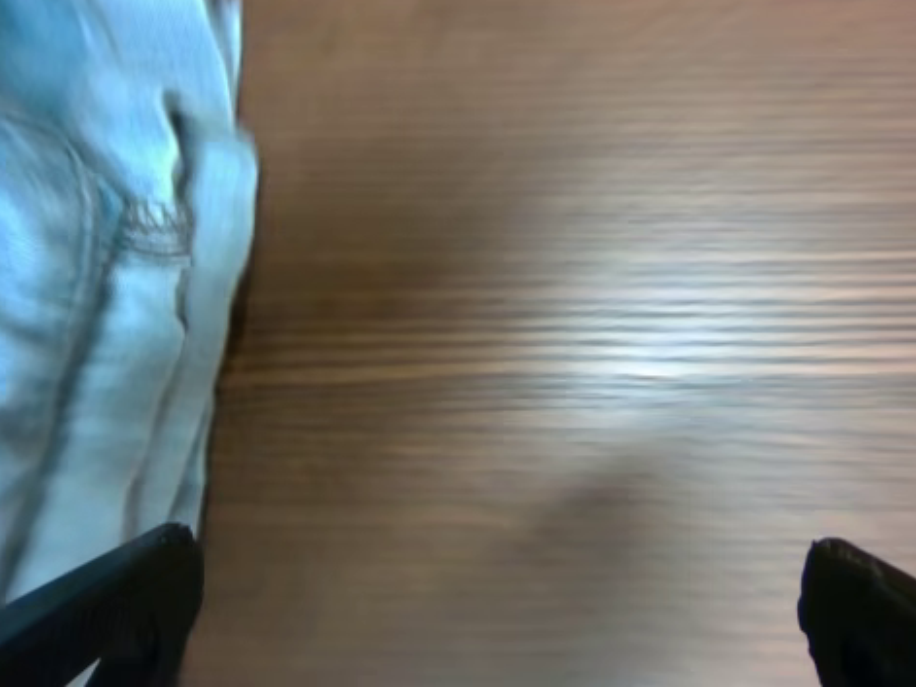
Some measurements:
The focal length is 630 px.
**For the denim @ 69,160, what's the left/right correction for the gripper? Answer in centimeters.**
Left: 9.3 cm.

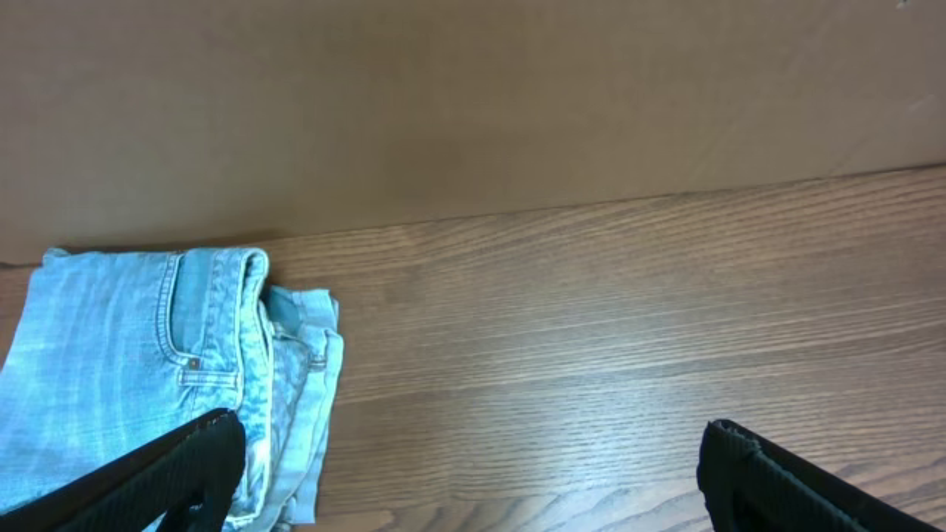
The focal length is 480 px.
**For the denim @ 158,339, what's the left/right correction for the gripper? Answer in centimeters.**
Left: 26.3 cm.

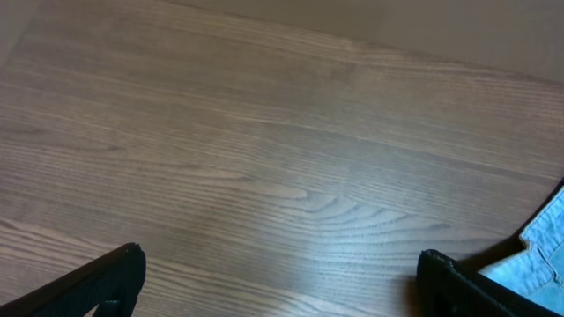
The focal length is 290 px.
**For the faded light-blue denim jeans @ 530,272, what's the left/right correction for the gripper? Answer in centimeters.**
Right: 29.7 cm.

